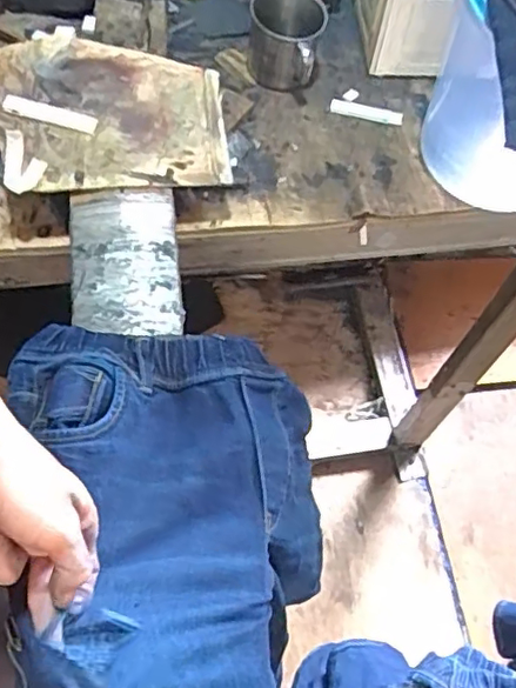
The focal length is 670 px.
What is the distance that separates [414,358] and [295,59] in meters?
0.922

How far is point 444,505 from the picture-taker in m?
1.469

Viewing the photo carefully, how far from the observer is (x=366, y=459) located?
4.833ft

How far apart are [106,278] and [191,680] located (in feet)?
1.146

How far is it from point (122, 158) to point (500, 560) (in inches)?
47.35

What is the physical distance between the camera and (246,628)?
1.500ft

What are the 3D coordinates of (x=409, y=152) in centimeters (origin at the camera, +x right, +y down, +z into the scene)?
(17.1, -20.6, 78.5)

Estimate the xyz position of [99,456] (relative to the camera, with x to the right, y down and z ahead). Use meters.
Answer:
(-0.115, 0.086, 0.483)

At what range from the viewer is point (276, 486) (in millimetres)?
527

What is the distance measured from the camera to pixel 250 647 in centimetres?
45.2

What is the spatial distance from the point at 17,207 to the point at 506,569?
4.063ft

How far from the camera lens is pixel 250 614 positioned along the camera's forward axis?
465mm

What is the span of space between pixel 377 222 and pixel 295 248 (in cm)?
9.4

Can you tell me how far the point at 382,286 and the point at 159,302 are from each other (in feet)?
3.579

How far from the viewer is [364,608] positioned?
133.7cm

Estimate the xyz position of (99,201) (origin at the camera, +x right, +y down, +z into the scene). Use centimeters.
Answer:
(-14.7, -12.6, 64.8)

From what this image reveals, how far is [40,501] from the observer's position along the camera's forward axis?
0.366 meters

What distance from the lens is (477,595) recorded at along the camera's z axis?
4.537 feet
